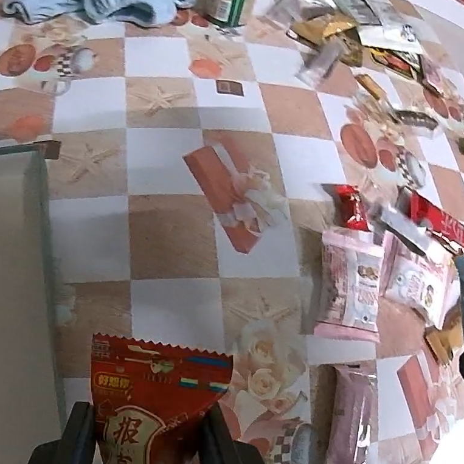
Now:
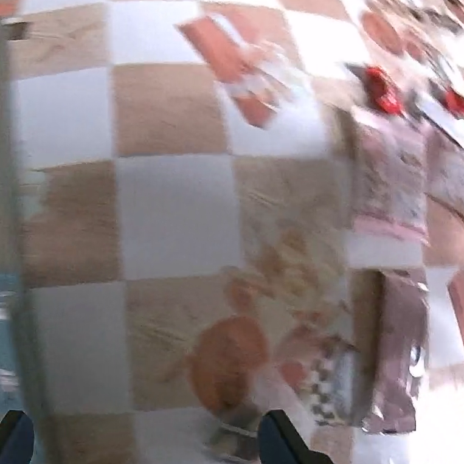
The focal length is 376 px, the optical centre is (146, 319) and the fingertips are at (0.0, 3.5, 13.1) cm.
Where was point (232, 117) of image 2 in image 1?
[222, 245]
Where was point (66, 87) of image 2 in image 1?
[91, 211]
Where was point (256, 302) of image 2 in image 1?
[233, 394]
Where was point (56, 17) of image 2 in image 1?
[82, 139]
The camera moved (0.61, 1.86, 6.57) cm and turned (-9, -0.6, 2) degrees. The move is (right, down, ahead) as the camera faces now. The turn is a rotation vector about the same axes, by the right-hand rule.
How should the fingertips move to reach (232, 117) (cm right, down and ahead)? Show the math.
Same point in image 1: (222, 245)
Lens distortion: too large to triangulate
Depth by eye ≈ 19.0 cm
Right of the camera ≈ 4.9 cm
Down from the camera ≈ -11.6 cm
Offset = (right, down, depth) - fingertips = (4.9, -11.6, 19.0) - (0.0, 3.5, 13.1) = (4.9, -15.1, 5.9) cm
Would closing now pinch that exact spot? no
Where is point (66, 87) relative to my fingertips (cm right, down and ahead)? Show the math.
Same point in image 1: (91, 211)
Lens distortion: too large to triangulate
Depth by eye ≈ 18.9 cm
Right of the camera ≈ -4.8 cm
Down from the camera ≈ -13.8 cm
Offset = (right, down, depth) - fingertips = (-4.8, -13.8, 18.9) - (0.0, 3.5, 13.1) = (-4.8, -17.3, 5.8) cm
Would closing now pinch that exact spot? no
